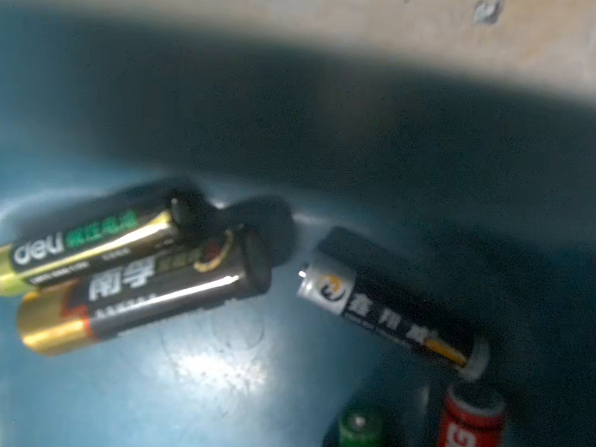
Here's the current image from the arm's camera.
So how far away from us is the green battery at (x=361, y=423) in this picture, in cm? 8.5
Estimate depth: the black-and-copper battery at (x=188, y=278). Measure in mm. 69
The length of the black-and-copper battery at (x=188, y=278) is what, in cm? 5.1
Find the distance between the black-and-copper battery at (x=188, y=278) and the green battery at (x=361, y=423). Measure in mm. 49
